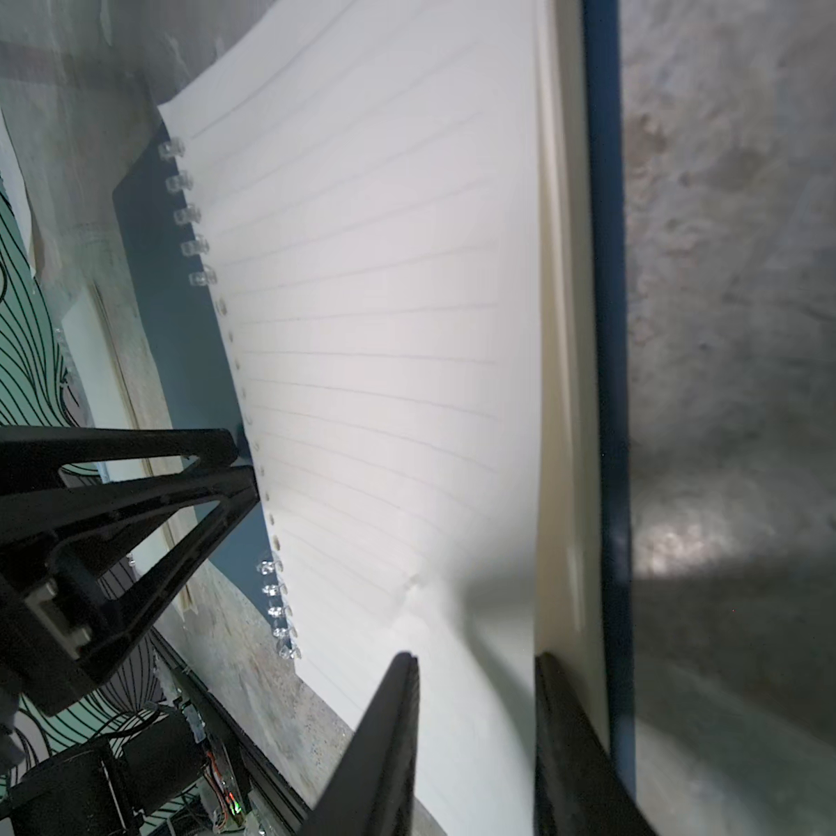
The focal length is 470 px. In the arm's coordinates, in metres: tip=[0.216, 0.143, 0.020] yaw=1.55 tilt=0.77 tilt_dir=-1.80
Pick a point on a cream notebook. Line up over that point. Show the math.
Cream notebook: pixel (381, 158)
Where the gripper would land: (508, 639)
Error right in the image ≈ -0.030 m
Error up in the image ≈ 0.093 m
Image right, in the arm's axes = (cos(yaw), sin(yaw)) = (cos(1.55), sin(1.55)) = (0.021, 1.000)
Image up, in the arm's axes = (-sin(yaw), cos(yaw)) = (-1.000, 0.021)
Move = error right × image right + error up × image up = -0.030 × (0.021, 1.000) + 0.093 × (-1.000, 0.021) = (-0.094, -0.028) m
Target = tip + move = (0.216, 0.143) + (-0.094, -0.028) = (0.122, 0.115) m
Length of the move = √((-0.094)² + (-0.028)²) = 0.098 m
Lined up before moving (within 0.02 m)? 0.098 ≥ 0.02, so no
